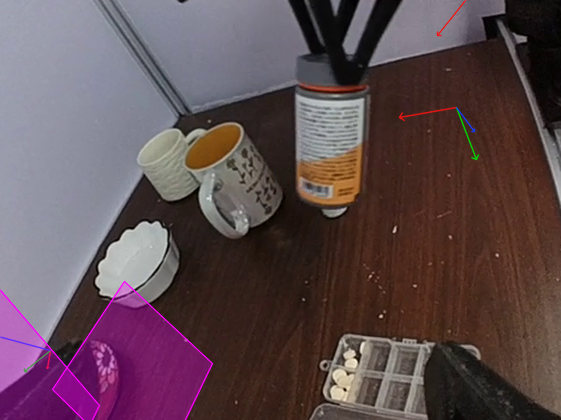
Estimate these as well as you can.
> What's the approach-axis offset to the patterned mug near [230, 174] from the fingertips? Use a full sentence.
Moving straight along its axis, the tool tip reaches the level of the patterned mug near [230, 174] after 36.2 centimetres.
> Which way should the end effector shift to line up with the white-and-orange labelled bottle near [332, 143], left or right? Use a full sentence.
Relative to the gripper, the white-and-orange labelled bottle near [332, 143] is on the right.
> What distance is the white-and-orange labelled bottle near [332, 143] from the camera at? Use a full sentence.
Measured from the camera, the white-and-orange labelled bottle near [332, 143] is 26.6 centimetres away.
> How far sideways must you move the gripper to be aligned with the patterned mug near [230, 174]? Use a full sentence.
Laterally, the patterned mug near [230, 174] lies away from the gripper tips by 3.9 centimetres left.
